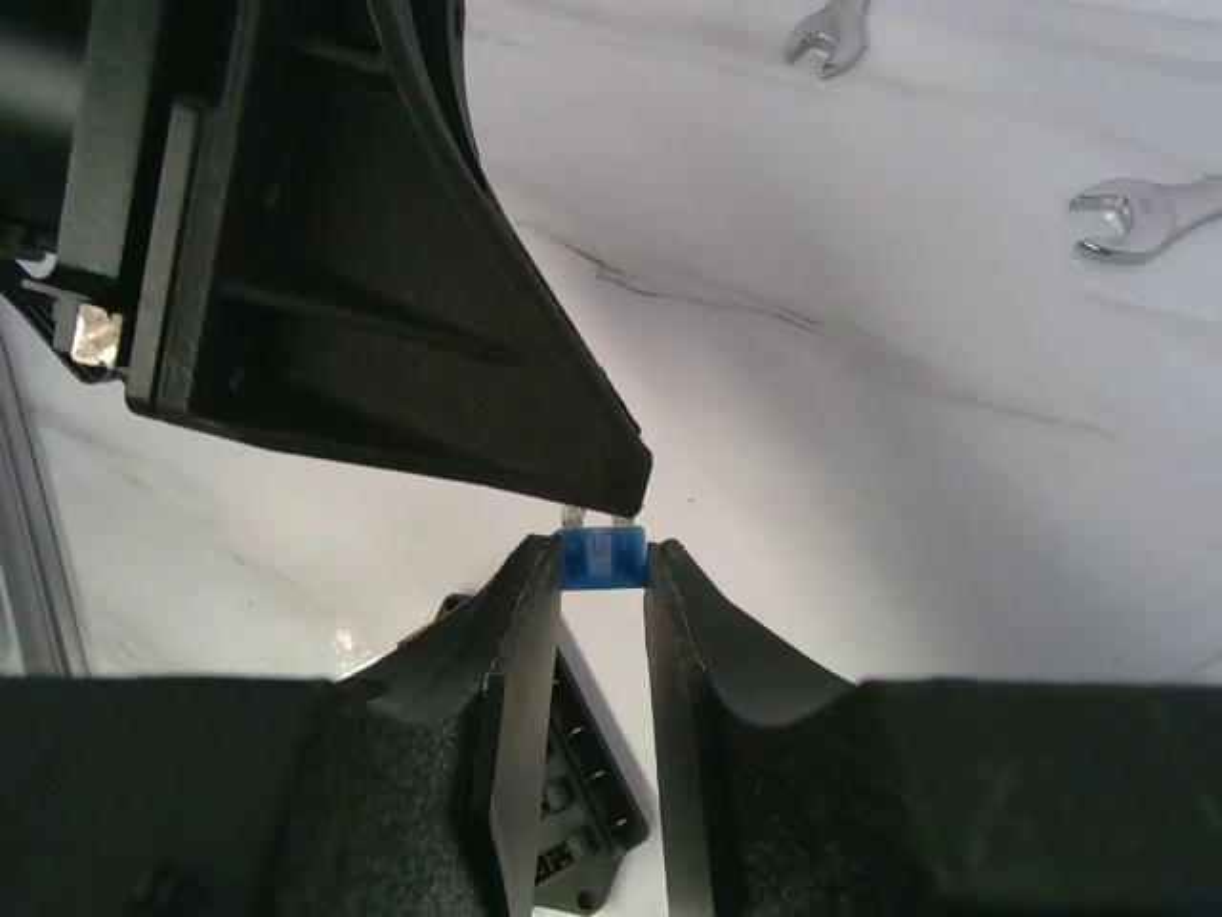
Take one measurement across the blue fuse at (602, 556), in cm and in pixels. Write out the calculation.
Actual size ≈ 1.2 cm
Opposite edges: (602, 528), (604, 589)
Apparent size = sqrt((604 - 602)^2 + (589 - 528)^2) = 61 px
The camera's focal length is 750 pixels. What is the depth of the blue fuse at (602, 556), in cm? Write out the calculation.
Distance = focal length * actual size / apparent size = 750 * 1.2 / 61 = 14.8 cm
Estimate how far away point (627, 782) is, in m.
0.25
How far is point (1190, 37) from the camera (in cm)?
28.5
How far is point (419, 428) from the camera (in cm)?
13.0
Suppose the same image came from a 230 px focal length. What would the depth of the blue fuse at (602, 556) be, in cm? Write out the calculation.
Distance = focal length * actual size / apparent size = 230 * 1.2 / 61 = 4.5 cm
